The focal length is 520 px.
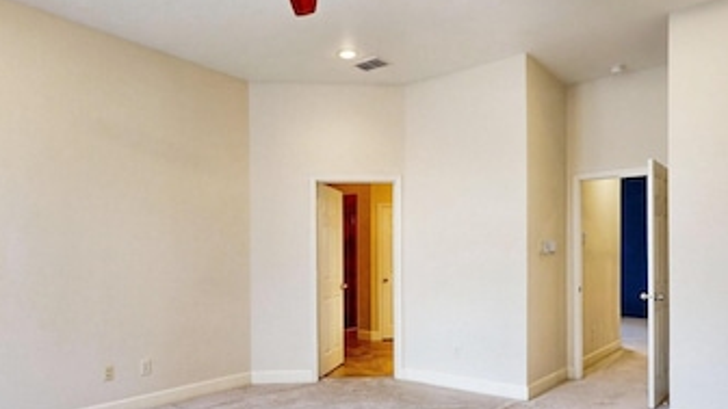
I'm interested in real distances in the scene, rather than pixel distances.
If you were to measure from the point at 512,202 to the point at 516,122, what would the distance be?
695 mm

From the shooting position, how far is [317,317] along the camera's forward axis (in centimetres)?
503

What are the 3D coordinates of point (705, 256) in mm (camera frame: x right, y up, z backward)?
(2344, -386, -3743)

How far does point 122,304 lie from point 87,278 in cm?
34

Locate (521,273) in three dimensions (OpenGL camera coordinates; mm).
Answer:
(1347, -630, -4582)

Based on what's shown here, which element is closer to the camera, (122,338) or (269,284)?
(122,338)

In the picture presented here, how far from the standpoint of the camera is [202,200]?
4.64m

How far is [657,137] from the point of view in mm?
5098

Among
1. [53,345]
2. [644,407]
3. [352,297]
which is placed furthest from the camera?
[352,297]

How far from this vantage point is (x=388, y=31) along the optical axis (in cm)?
413

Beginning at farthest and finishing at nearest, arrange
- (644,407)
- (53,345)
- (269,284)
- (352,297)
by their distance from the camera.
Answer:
(352,297)
(269,284)
(644,407)
(53,345)

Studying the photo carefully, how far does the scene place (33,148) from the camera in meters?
3.53

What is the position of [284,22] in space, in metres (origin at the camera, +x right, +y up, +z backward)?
(-0.59, 1.30, -3.90)

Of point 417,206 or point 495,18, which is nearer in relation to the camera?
point 495,18

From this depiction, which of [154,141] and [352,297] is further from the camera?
[352,297]

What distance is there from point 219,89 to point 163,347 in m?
2.41

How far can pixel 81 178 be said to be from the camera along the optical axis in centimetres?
378

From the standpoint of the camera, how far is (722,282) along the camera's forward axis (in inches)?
144

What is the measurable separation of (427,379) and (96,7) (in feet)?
13.7

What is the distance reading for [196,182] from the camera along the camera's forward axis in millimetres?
4610

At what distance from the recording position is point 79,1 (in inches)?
139

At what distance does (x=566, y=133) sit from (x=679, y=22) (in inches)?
66.3

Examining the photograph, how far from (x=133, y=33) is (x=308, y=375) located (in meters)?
3.36
